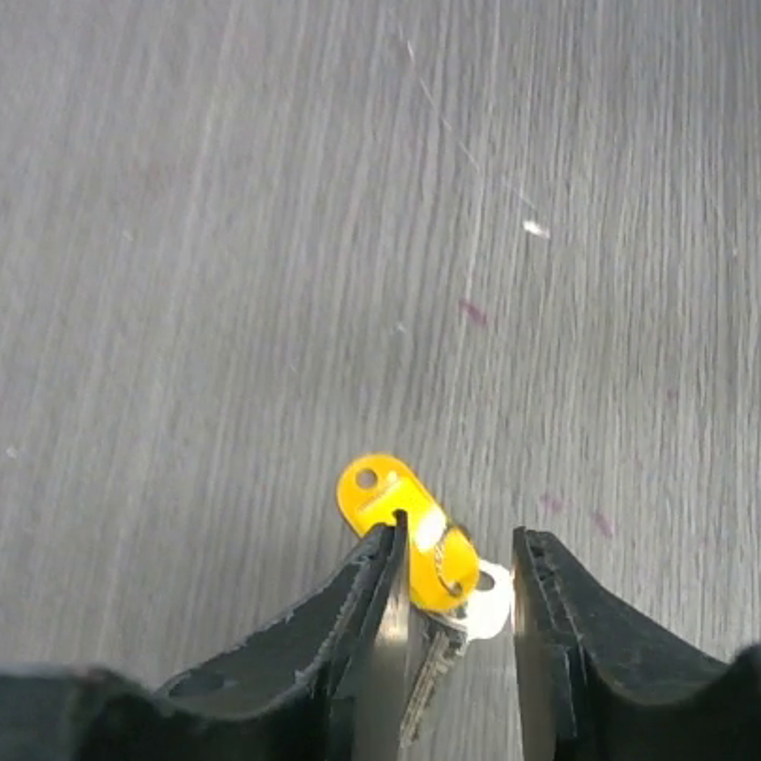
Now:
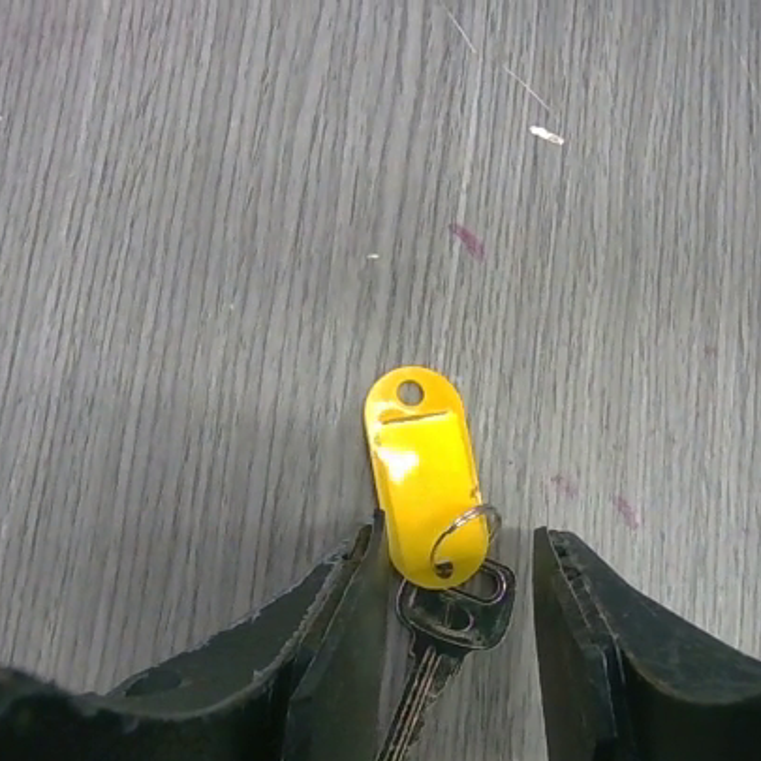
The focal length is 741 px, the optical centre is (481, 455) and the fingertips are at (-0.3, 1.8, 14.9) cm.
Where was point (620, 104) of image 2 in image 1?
[596, 202]
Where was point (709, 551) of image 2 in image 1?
[673, 556]
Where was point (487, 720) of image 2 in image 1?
[488, 687]
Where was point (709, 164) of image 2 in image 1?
[670, 246]
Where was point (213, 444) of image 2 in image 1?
[276, 470]
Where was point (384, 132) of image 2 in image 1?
[408, 233]
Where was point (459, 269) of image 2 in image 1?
[466, 335]
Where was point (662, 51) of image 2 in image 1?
[630, 159]
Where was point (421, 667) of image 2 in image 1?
[433, 647]
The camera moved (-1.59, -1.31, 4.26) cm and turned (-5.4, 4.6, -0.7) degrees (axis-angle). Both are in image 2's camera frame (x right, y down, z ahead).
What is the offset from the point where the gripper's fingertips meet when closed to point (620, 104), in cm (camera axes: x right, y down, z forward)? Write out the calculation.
Same point in image 1: (596, 202)
Lens distortion: small
With the camera's turn undone = (596, 202) rotated by (5.4, -4.6, 0.7) degrees = (542, 125)
Shift in x = 542 - 620 = -78 px
Pixels from centre = 542 - 481 = 61 px
Depth = (focal length · move right - pixels from centre · move ahead) / shift = (741 · (-1.59) - 61 · 4.26) / (-78) = (-1178.19 - 259.86) / (-78) = -1438.05 / (-78) = 18.4 cm
Right of the camera = (x - centre x) · depth / focal length = (620 - 481) · 18.4 / 741 = 3.5 cm
Down from the camera = (y - centre y) · depth / focal length = (104 - 455) · 18.4 / 741 = -8.7 cm
From the fingertips = (right, down, depth) - fingertips = (3.5, -8.7, 18.4) - (-0.3, 1.8, 14.9) = (3.8, -10.5, 3.5) cm
If I closed now, would that point be between the fingertips? no
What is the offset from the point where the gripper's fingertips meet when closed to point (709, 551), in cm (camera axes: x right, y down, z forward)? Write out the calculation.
Same point in image 1: (673, 556)
Lens distortion: small
With the camera's turn undone = (673, 556) rotated by (5.4, -4.6, 0.7) degrees = (609, 486)
Shift in x = 609 - 709 = -100 px
Pixels from centre = 609 - 481 = 128 px
Depth = (focal length · move right - pixels from centre · move ahead) / shift = (741 · (-1.59) - 128 · 4.26) / (-100) = (-1178.19 - 545.28) / (-100) = -1723.47 / (-100) = 17.2 cm
Right of the camera = (x - centre x) · depth / focal length = (709 - 481) · 17.2 / 741 = 5.3 cm
Down from the camera = (y - centre y) · depth / focal length = (551 - 455) · 17.2 / 741 = 2.2 cm
From the fingertips = (right, down, depth) - fingertips = (5.3, 2.2, 17.2) - (-0.3, 1.8, 14.9) = (5.6, 0.4, 2.3) cm
If I closed now, would that point be between the fingertips? no
